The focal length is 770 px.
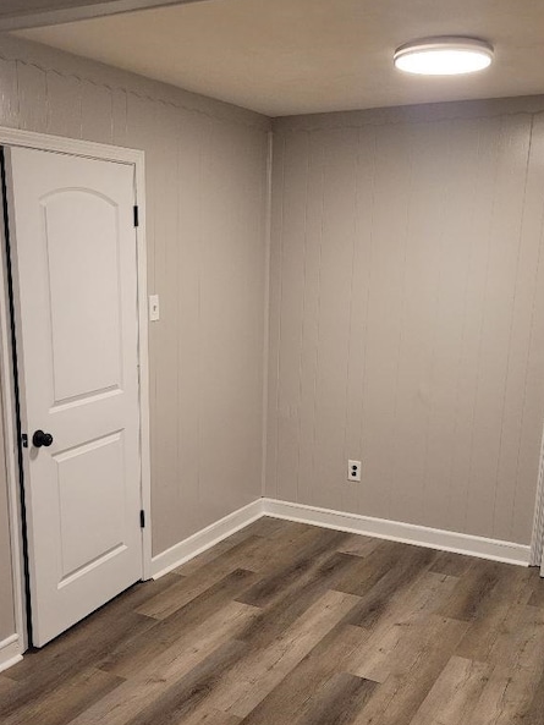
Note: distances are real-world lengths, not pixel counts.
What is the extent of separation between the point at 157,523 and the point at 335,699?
4.63ft

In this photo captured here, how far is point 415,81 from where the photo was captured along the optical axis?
3519mm

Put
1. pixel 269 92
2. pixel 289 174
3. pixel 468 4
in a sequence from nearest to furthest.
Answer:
pixel 468 4 < pixel 269 92 < pixel 289 174

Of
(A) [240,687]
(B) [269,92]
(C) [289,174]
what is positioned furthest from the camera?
(C) [289,174]

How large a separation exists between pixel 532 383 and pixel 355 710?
2.03 m

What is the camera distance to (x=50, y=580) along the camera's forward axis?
3.16 metres

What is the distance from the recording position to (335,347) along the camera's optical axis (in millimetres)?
4568

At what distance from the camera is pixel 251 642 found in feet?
10.7

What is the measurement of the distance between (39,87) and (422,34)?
1409 mm

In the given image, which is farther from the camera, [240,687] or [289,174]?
[289,174]

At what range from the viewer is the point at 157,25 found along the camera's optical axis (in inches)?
103

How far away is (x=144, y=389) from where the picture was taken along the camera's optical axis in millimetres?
3703

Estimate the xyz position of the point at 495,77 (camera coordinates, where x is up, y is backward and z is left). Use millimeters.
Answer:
(1220, -3473, -959)

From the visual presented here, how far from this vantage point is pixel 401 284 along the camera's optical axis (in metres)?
4.34

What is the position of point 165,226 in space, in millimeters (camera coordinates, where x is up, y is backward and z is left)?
(655, -3774, 519)

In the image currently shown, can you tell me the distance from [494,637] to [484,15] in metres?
2.46

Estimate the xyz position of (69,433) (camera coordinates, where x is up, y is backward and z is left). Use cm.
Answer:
(-30, -321, 86)

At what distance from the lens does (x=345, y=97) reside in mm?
3917

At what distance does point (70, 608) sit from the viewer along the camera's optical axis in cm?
328

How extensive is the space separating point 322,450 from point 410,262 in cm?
124

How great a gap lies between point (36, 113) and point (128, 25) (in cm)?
57

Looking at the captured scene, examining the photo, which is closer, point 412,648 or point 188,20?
point 188,20

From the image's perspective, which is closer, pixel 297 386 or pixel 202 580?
pixel 202 580
